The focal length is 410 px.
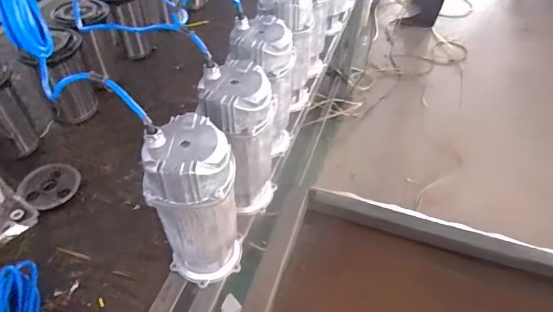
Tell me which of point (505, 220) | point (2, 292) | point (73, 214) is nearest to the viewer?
point (2, 292)

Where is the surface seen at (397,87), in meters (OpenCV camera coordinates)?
(0.760, -0.429, 2.584)

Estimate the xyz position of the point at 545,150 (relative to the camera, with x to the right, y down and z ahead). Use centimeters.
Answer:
(149.0, -3.2, 228.2)

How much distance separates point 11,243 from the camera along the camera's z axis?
0.801 m

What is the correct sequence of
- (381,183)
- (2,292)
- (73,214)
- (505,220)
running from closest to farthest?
(2,292) → (73,214) → (505,220) → (381,183)

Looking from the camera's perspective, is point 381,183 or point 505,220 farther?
point 381,183

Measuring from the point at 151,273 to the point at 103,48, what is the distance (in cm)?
64.3

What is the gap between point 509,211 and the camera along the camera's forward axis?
212.5 centimetres

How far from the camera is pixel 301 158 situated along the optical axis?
5.940 feet

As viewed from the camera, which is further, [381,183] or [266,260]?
[381,183]

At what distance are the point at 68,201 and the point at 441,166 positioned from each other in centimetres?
199.8

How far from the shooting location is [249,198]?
834mm

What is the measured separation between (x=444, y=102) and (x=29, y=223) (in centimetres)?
232.4

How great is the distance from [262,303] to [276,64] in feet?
1.442

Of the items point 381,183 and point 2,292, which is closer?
point 2,292

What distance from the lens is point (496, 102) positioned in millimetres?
2496

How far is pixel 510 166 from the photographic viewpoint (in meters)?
2.260

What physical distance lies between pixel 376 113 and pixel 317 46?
1.408 metres

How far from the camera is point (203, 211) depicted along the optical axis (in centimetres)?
60.4

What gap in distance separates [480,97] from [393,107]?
533mm

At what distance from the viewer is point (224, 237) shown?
0.681 metres

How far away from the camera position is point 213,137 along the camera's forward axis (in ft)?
1.936

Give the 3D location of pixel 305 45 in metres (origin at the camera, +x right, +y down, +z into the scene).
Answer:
(0.067, -0.259, 0.970)
